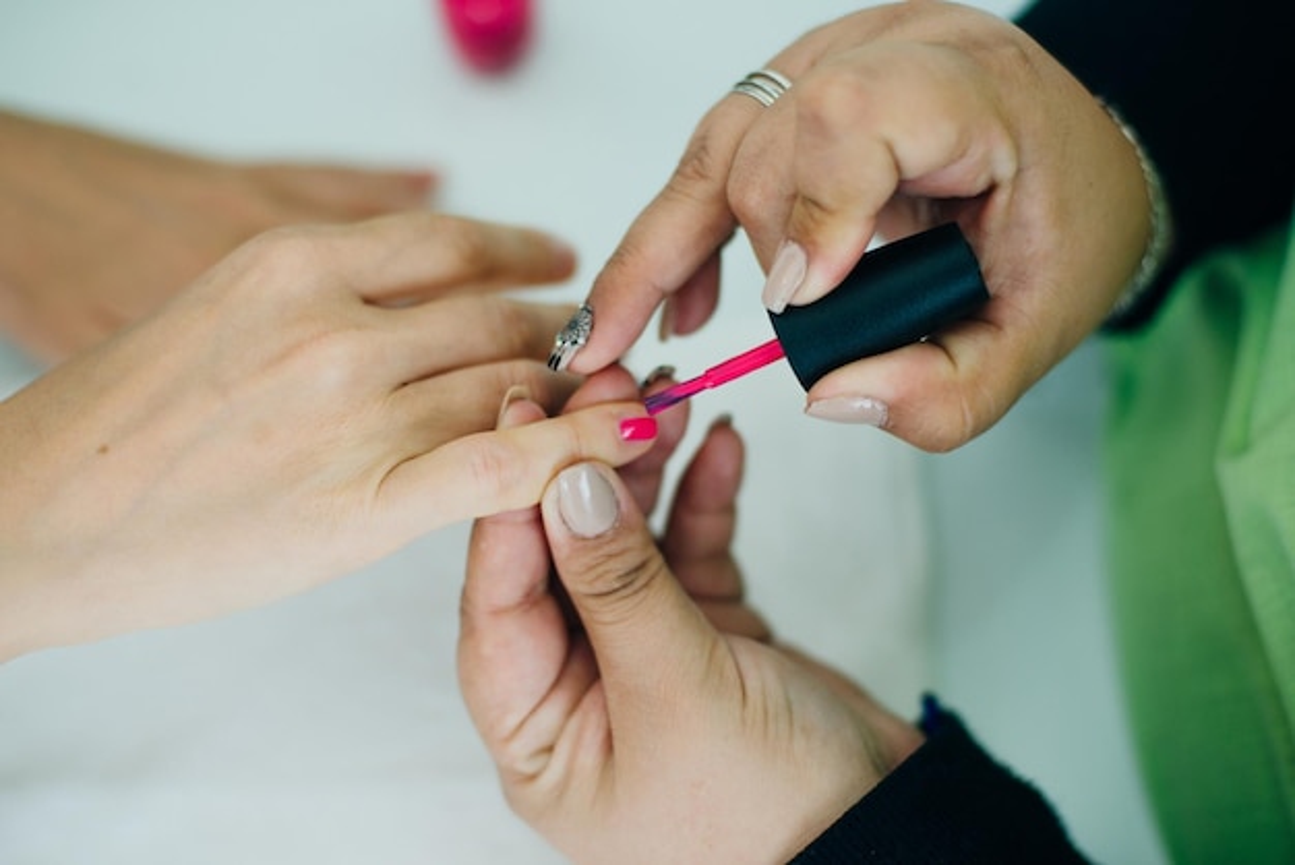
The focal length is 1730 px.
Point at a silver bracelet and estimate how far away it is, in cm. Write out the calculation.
Location: (1157, 226)
Opposite edges: (1109, 104), (1136, 305)
Size in pixels = √((1136 − 1109)² + (305 − 104)²) = 203 px
Real size ≈ 4.8 cm
Distance from the camera = focal length × real size ÷ size in pixels = 1730 × 4.8 ÷ 203 = 40.9 cm
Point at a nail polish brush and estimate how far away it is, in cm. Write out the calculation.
Location: (863, 311)
Opposite edges: (648, 410), (975, 257)
Size in pixels = √((975 − 648)² + (410 − 257)²) = 361 px
Real size ≈ 6.5 cm
Distance from the camera = focal length × real size ÷ size in pixels = 1730 × 6.5 ÷ 361 = 31.1 cm
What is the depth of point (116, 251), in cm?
46.3
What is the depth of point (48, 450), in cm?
35.2
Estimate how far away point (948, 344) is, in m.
0.332
